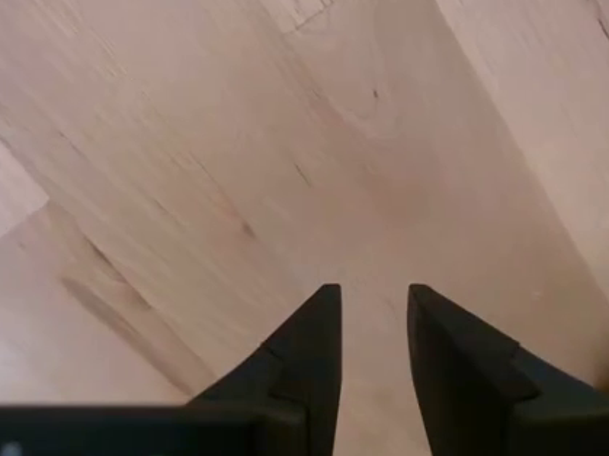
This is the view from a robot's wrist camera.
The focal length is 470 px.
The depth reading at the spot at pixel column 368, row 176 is 0.163 m.
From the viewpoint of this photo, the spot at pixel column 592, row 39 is 0.153 m away.
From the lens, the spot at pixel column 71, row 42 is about 0.152 m away.
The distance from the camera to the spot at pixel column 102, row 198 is 0.163 m.
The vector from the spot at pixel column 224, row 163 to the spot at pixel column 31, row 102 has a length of 0.063 m.
